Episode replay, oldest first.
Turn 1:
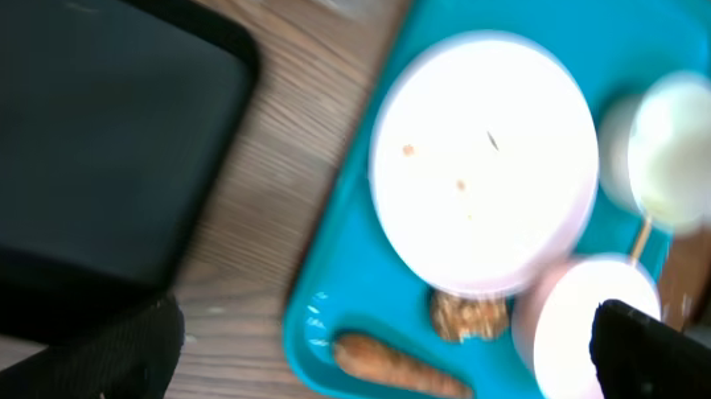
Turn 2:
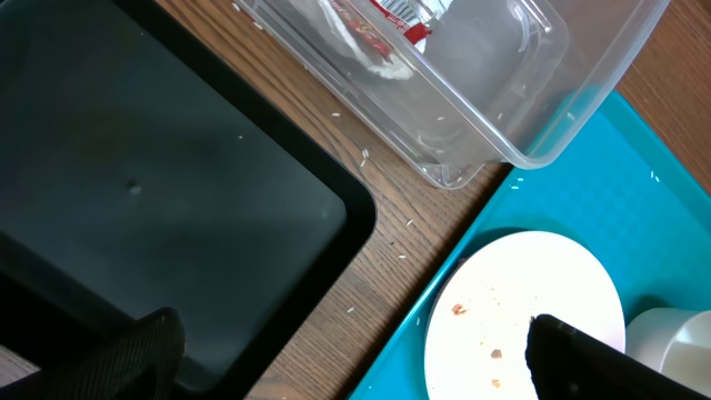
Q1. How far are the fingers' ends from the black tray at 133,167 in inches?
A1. 8.1 inches in a straight line.

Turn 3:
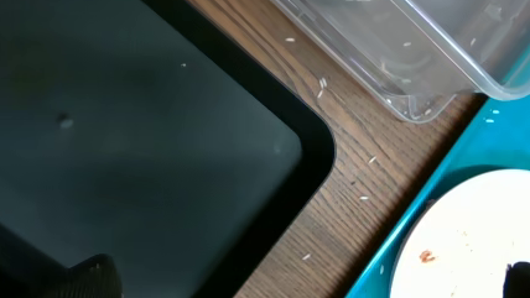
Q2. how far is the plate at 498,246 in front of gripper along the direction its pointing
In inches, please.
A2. 6.3 inches.

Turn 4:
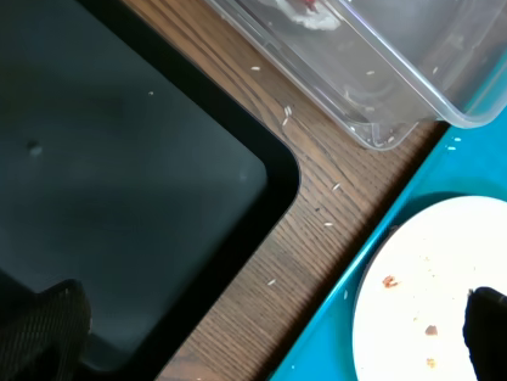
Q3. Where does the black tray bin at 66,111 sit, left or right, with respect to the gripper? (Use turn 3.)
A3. Left, no doubt.

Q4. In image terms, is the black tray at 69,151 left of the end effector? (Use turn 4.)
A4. yep

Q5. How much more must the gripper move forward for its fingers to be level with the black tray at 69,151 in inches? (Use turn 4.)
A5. Approximately 5.7 inches.

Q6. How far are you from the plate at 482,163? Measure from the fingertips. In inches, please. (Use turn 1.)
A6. It's 9.4 inches.

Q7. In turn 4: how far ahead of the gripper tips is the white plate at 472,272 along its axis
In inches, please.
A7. That'd be 6.4 inches.

